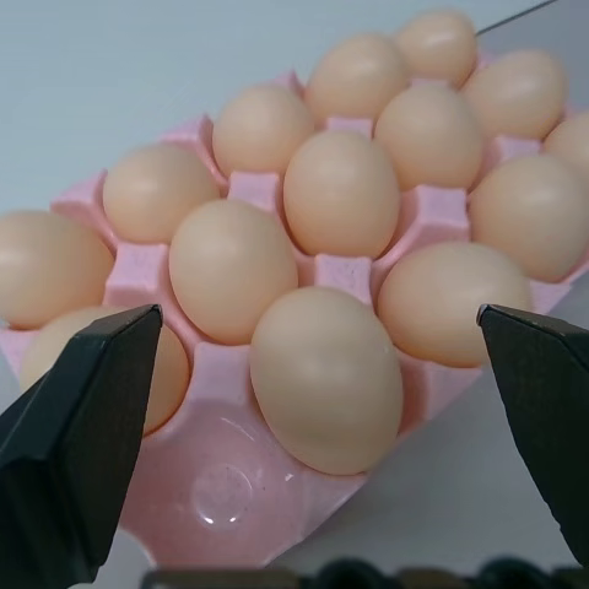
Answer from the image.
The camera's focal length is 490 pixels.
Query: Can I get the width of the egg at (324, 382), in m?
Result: 0.038 m.
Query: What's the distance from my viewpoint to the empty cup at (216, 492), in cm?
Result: 14.0 cm.
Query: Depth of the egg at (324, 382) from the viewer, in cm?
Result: 11.5 cm.
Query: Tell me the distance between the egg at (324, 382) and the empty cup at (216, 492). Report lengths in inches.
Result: 2.1 in.
